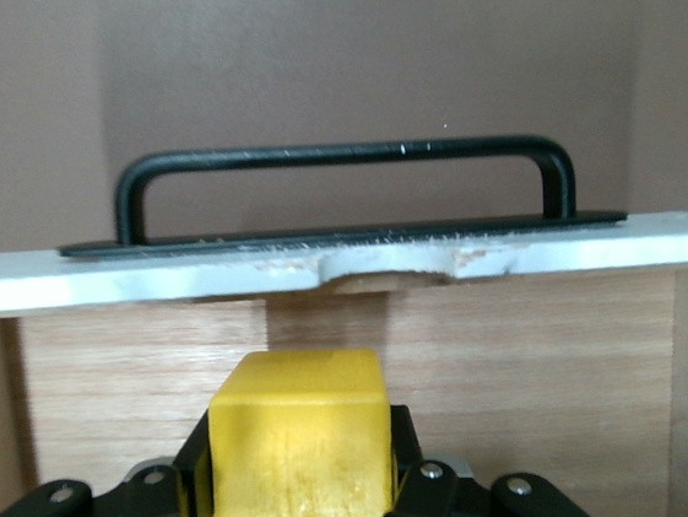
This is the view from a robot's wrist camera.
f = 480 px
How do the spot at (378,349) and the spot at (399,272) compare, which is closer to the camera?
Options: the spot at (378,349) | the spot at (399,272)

the spot at (399,272)

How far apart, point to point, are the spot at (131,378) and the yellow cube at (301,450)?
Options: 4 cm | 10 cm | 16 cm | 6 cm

10 cm

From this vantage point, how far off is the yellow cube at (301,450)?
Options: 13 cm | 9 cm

13 cm

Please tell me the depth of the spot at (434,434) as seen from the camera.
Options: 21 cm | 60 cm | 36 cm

21 cm

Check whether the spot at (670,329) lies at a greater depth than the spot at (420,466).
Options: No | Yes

Yes

